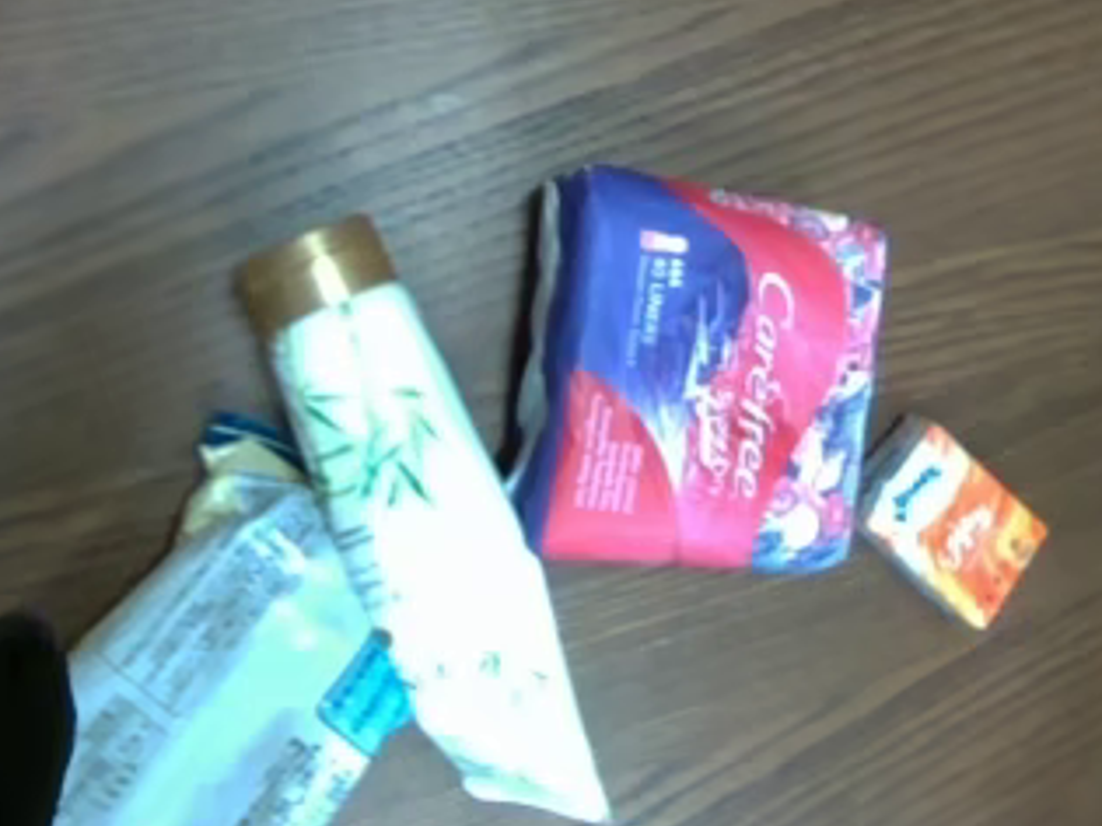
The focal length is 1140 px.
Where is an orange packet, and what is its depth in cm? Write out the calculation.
Location: (956, 530)
Edges: (903, 567), (989, 475)
Span in pixels = sqrt((989 - 903)**2 + (567 - 475)**2) = 126 px
Physical span ~ 5.2 cm
Depth = focal length * physical span / span in pixels = 1140 * 5.2 / 126 = 47.0 cm
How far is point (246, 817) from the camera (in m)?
0.342
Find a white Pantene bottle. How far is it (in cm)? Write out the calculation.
Location: (442, 568)
Edges: (293, 242), (555, 811)
Span in pixels = sqrt((555 - 293)**2 + (811 - 242)**2) = 626 px
Physical span ~ 19.8 cm
Depth = focal length * physical span / span in pixels = 1140 * 19.8 / 626 = 36.1 cm
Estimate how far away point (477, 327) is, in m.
0.422
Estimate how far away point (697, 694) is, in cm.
44.8
